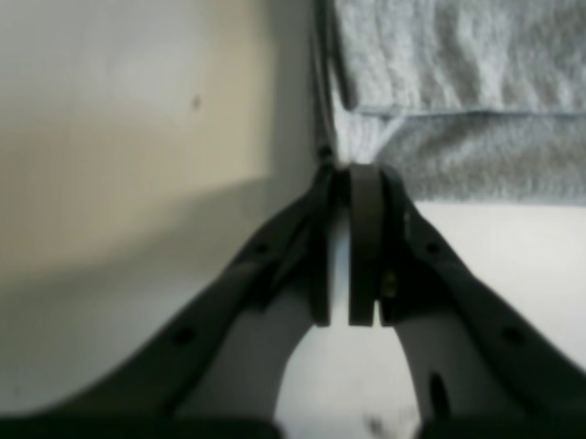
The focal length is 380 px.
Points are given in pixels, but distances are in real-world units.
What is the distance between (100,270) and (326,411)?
3.08 inches

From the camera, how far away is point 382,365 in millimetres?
114

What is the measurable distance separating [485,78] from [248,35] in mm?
78

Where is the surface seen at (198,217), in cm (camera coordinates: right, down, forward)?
(-2.7, -0.1, 11.9)

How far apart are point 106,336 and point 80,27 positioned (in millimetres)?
93

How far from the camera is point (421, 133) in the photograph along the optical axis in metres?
0.114

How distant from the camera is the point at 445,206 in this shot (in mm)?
116

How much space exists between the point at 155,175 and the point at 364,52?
0.074m

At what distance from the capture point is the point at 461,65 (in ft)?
0.374

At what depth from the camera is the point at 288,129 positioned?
0.120m

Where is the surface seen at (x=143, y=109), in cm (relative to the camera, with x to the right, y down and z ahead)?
(-4.4, -3.4, 12.2)

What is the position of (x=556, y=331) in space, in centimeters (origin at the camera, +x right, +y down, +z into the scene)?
(9.0, 3.9, 11.6)

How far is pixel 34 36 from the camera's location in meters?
0.125

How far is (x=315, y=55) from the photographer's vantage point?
0.390ft

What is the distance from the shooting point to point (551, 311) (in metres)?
0.117

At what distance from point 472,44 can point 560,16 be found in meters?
0.035

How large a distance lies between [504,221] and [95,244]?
129 mm

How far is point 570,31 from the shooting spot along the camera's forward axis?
11.3 cm
